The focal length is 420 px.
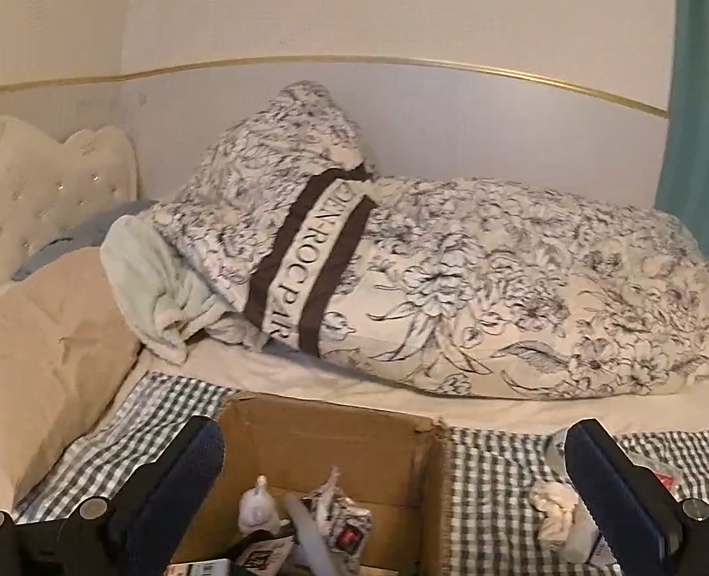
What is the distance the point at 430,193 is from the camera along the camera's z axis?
0.908 m

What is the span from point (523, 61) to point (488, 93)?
0.158 meters

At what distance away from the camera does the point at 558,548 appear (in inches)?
14.52

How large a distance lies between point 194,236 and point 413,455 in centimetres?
52.3

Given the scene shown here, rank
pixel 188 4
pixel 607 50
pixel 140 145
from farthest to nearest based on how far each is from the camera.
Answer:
pixel 140 145
pixel 188 4
pixel 607 50

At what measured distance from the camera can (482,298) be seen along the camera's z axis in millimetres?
637

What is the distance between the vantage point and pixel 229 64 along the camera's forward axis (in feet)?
4.263

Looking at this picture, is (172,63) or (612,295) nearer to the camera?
(612,295)

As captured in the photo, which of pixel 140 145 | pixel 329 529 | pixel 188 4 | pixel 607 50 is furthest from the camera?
pixel 140 145

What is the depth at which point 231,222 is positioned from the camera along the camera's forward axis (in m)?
0.744

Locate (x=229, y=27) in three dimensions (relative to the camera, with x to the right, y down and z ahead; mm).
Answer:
(-474, -945, 1251)

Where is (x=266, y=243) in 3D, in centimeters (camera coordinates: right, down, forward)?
(-14.2, -7.3, 66.2)

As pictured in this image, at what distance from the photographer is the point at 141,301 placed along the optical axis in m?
0.670

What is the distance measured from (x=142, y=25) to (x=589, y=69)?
1691mm

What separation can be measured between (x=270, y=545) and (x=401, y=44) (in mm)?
1323

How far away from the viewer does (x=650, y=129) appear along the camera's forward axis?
1.031 meters

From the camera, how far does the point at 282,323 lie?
636 mm

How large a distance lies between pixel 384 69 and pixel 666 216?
0.943m

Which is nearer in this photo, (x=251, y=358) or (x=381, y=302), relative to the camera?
(x=381, y=302)

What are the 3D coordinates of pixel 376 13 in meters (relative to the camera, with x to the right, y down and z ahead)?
(0.049, -0.887, 1.129)

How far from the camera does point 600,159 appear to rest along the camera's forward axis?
112.1 centimetres

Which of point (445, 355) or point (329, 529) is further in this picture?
point (445, 355)

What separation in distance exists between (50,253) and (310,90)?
87.3 centimetres
